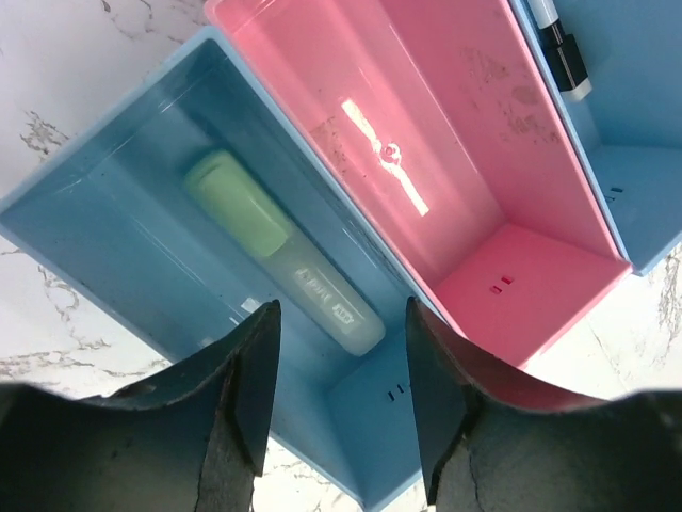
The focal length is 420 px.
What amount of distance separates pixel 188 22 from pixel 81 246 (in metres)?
0.096

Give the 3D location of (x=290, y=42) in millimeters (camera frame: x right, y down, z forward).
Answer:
(-23, -89, 171)

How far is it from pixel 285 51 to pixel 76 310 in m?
0.142

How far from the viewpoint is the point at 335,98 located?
183 mm

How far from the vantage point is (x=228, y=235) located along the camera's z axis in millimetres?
186

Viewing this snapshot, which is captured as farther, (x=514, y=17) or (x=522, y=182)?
(x=522, y=182)

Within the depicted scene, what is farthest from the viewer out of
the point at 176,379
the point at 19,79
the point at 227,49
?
the point at 19,79

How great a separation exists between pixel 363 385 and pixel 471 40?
16.2cm

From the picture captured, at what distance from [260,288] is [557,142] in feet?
0.455

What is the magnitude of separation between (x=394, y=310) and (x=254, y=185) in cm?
10.0

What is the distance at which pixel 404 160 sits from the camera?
203mm

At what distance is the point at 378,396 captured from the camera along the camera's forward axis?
20.5 cm

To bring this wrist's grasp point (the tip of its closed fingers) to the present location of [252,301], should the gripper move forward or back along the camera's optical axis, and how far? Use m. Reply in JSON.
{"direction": "forward", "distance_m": 0.050}

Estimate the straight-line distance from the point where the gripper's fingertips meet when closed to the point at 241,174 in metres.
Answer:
0.069

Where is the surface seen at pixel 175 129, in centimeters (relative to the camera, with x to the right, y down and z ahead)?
(-6.9, -5.1, 16.6)

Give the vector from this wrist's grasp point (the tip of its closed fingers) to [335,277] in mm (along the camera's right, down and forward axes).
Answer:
(-4, -9, 45)

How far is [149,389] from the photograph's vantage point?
74 mm

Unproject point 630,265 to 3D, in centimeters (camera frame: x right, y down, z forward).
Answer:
(11.5, 0.3, 16.8)

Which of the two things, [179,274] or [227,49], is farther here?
[179,274]

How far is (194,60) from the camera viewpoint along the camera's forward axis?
0.115m

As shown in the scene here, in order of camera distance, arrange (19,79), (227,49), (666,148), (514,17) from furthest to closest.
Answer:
1. (666,148)
2. (19,79)
3. (514,17)
4. (227,49)

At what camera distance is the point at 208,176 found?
0.165 m

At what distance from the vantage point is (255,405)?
106 millimetres

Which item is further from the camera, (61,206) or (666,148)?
(666,148)

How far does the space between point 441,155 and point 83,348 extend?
0.625 feet

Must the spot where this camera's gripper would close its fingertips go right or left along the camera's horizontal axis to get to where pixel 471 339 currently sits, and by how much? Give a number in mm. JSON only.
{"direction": "right", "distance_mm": 58}

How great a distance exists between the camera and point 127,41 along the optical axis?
156 millimetres
